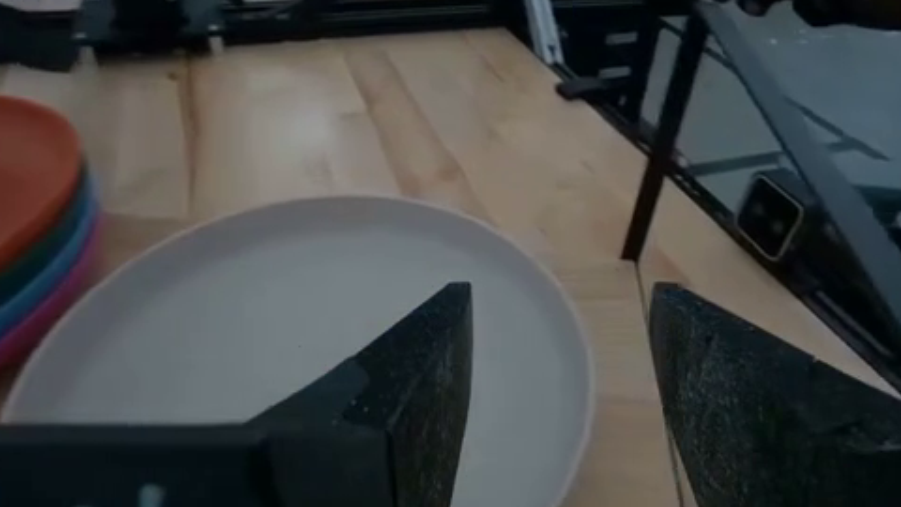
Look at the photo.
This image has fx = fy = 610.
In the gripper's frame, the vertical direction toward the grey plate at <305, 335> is down.
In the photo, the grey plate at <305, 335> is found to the left of the gripper.
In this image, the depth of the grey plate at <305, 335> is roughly 261 mm.
